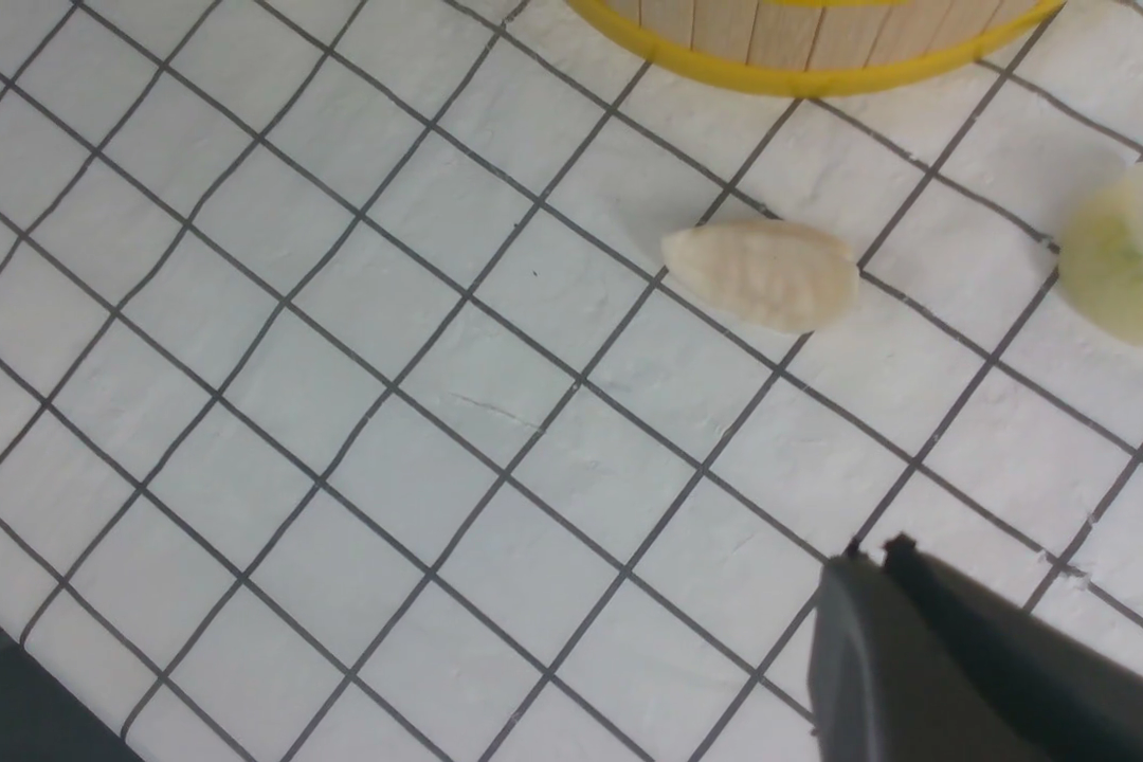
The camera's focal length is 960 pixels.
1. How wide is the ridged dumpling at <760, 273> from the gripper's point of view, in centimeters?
Edge to edge, the ridged dumpling at <760, 273> spans 3.3 centimeters.
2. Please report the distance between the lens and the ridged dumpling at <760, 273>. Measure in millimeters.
From the viewpoint of this photo, the ridged dumpling at <760, 273> is 292 millimeters away.
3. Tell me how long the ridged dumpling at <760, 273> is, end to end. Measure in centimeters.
Physically, the ridged dumpling at <760, 273> is about 5.9 centimeters in length.
